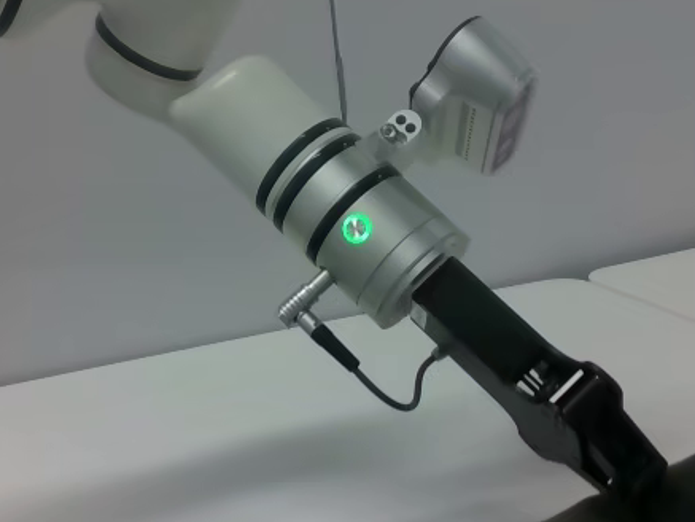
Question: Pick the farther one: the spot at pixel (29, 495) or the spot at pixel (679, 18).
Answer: The spot at pixel (679, 18).

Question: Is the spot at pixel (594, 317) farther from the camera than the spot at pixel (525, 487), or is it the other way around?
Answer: The spot at pixel (594, 317).

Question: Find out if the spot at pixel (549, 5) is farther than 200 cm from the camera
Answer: No.

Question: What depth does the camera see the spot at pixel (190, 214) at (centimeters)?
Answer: 79.8 cm.

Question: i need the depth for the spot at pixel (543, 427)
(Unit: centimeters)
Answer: 43.4 cm.

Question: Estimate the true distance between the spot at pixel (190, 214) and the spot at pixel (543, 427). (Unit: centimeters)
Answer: 43.9 cm.

